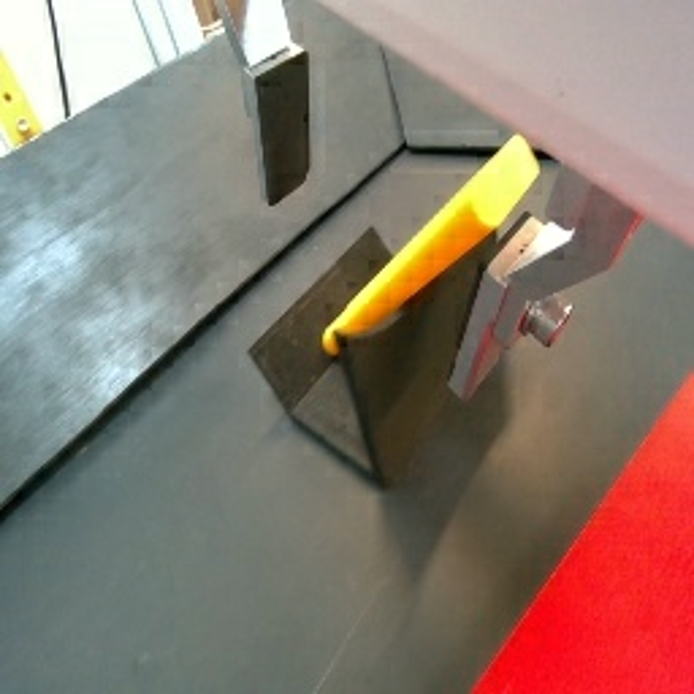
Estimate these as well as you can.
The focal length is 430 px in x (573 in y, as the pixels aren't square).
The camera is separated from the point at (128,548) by 0.246 meters.
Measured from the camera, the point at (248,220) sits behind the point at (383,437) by 0.207 meters.
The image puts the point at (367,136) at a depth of 0.486 meters.
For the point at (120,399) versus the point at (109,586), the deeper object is the point at (120,399).
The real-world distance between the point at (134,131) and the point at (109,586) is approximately 0.314 meters.
